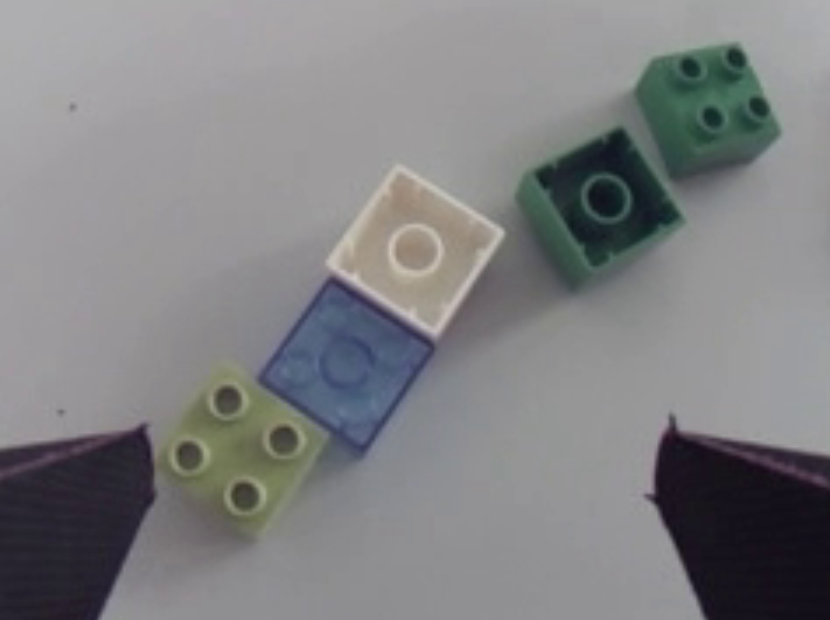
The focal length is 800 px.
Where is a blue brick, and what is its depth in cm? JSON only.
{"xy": [348, 362], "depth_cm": 18.5}
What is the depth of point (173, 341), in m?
0.204
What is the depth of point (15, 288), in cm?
20.7
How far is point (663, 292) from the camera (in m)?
0.211
